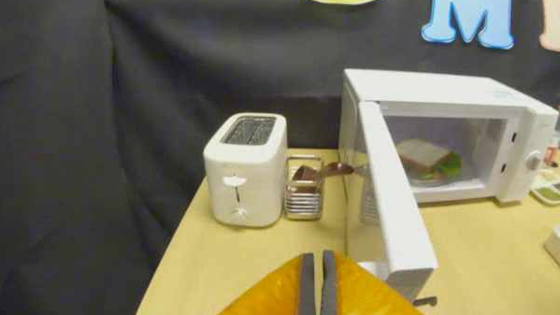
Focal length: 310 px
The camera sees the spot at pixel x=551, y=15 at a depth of 618 mm.
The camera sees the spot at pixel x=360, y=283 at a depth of 114 mm.
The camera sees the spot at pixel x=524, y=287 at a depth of 337 mm.
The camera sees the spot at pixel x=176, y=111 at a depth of 823 mm.
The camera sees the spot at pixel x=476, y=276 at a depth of 394 mm.
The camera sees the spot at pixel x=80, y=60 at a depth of 595 mm.
